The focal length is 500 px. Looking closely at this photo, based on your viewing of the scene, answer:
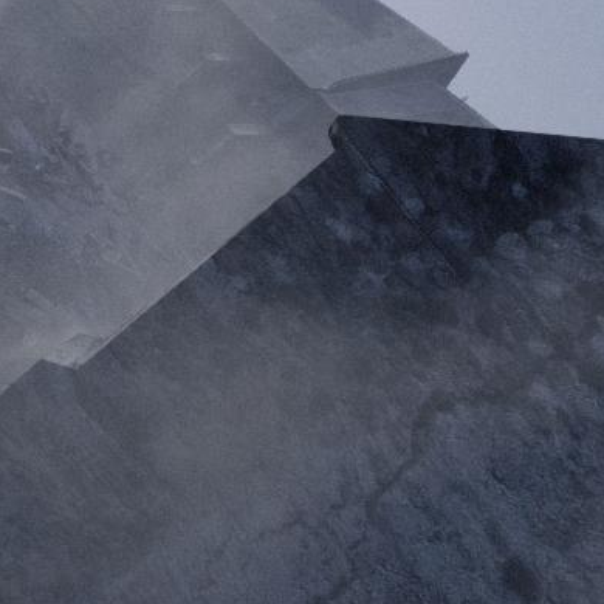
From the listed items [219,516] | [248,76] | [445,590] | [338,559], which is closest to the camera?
[445,590]

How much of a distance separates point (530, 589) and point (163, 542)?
2218mm

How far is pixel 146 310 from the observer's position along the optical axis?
10.6ft

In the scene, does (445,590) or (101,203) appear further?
(101,203)

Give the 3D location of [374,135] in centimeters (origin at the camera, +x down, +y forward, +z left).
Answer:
(-102, 297, -43)

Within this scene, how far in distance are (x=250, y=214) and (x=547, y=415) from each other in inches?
637

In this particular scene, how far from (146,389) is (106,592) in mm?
1484

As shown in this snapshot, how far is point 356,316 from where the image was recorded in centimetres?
327

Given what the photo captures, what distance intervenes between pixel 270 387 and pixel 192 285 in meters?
0.86

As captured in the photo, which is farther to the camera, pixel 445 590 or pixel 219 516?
pixel 219 516

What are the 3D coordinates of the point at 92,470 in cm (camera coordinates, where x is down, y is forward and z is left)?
(115, 345, 147)

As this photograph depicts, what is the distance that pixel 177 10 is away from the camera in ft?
68.7

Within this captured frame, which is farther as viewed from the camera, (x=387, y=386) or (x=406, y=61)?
(x=406, y=61)

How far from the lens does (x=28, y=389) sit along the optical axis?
129 inches

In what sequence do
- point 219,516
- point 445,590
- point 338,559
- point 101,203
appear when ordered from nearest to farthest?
1. point 445,590
2. point 338,559
3. point 219,516
4. point 101,203

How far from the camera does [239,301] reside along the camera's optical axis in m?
3.21

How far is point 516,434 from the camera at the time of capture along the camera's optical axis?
2989 mm

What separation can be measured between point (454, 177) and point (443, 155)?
0.15 meters

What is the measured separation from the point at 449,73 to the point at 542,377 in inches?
857

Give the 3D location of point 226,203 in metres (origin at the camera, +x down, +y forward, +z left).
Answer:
(-3.84, 18.57, 2.93)

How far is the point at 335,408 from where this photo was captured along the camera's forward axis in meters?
3.35

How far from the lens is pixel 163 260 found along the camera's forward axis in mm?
14029

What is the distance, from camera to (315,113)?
59.8ft
